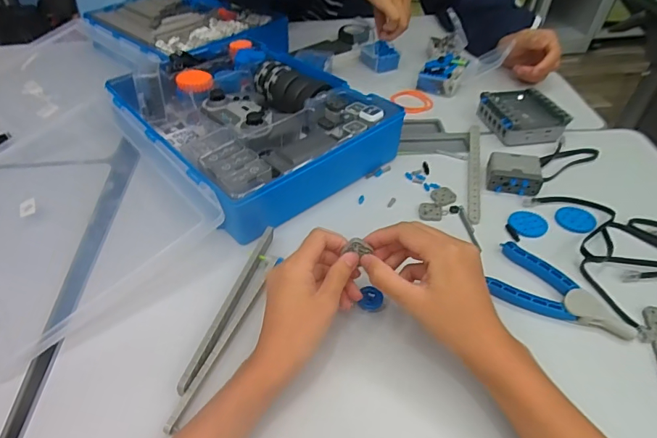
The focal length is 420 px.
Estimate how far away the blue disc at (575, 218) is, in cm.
46.7
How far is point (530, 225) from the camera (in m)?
0.47
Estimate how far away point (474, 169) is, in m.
0.53
